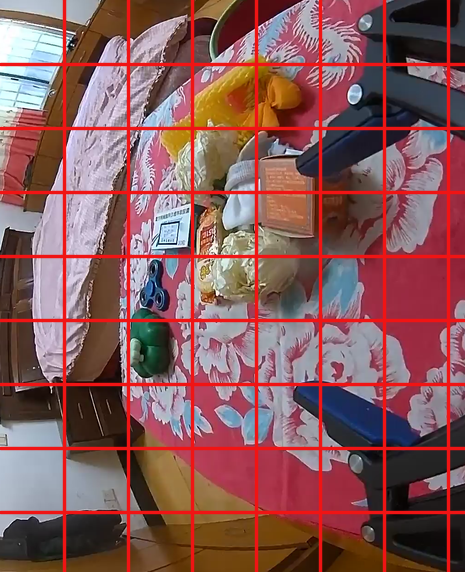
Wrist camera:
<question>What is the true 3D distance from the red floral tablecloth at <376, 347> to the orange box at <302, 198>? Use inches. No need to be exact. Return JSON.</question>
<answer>{"estimate_in": 4}</answer>
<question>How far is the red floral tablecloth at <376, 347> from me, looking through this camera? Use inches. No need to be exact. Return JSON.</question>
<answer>{"estimate_in": 7}</answer>
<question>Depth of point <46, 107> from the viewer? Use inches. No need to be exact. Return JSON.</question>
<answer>{"estimate_in": 88}</answer>
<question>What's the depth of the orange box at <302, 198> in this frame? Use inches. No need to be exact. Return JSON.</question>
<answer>{"estimate_in": 6}</answer>
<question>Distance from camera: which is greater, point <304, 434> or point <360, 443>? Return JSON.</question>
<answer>{"estimate": "point <304, 434>"}</answer>
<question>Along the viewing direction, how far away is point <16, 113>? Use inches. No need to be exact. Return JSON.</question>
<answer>{"estimate_in": 81}</answer>
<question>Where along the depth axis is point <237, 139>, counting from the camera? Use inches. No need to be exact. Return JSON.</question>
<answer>{"estimate_in": 9}</answer>
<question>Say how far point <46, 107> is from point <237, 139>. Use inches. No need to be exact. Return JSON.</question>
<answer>{"estimate_in": 138}</answer>
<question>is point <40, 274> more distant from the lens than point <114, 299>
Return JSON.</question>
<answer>{"estimate": true}</answer>
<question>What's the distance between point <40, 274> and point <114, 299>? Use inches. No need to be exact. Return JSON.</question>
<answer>{"estimate_in": 44}</answer>
